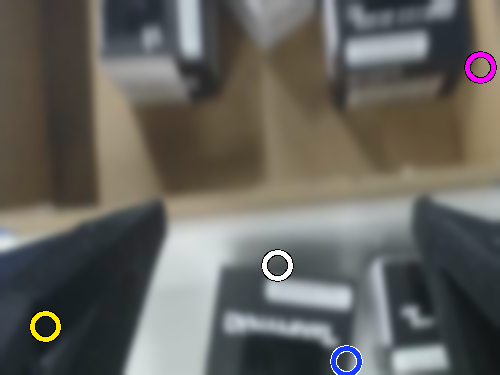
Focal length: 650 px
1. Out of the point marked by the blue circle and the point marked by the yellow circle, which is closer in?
the point marked by the yellow circle
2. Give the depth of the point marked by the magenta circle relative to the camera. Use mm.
277 mm
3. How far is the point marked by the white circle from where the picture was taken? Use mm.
306 mm
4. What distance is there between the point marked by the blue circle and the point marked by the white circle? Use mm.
68 mm
